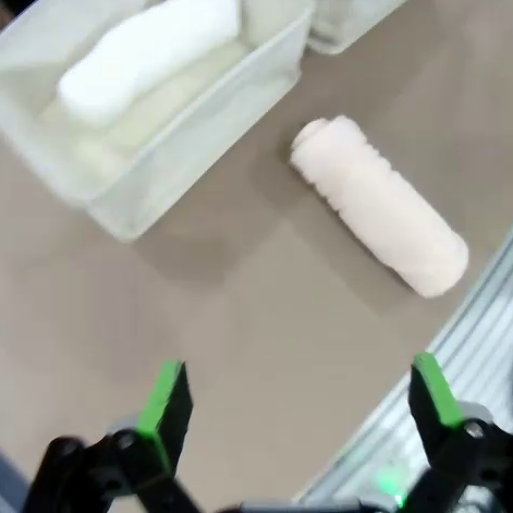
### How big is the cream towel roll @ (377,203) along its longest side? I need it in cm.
21.3 centimeters

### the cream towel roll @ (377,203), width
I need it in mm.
73 millimeters

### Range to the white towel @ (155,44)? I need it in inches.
13.2 inches

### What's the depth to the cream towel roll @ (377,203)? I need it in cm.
36.5 centimeters

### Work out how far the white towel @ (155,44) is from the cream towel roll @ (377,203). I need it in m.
0.271 meters

